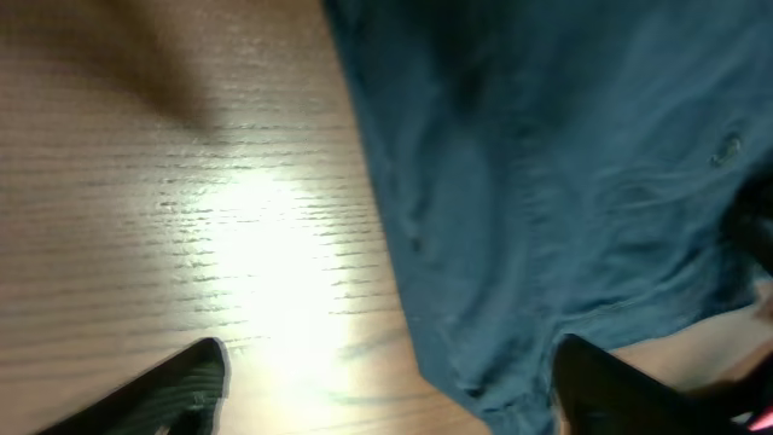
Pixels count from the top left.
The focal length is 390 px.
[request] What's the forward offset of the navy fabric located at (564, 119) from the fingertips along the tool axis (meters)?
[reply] 0.090 meters
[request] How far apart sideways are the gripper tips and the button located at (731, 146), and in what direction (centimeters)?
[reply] 17.8 centimeters to the right
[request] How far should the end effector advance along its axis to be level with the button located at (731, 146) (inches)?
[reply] 5.0 inches
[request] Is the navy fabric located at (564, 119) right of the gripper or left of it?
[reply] right
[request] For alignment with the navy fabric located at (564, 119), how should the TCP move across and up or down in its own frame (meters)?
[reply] 0.072 meters to the right, 0.038 meters up
